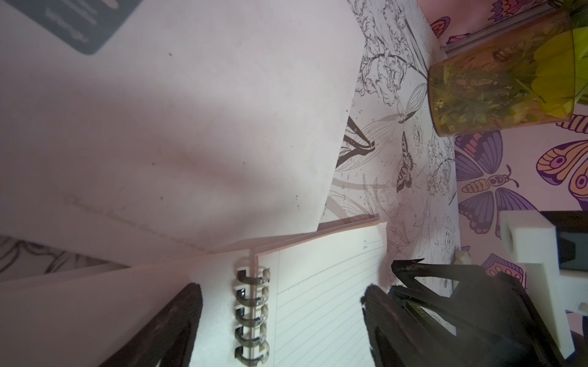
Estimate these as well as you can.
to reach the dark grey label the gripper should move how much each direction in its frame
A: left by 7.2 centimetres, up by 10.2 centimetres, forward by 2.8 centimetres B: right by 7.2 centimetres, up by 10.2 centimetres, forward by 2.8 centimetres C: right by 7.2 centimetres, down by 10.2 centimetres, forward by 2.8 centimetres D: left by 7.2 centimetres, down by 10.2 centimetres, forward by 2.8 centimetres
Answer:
A
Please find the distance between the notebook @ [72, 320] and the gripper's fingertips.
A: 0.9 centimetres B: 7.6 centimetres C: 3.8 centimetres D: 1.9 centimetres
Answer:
B
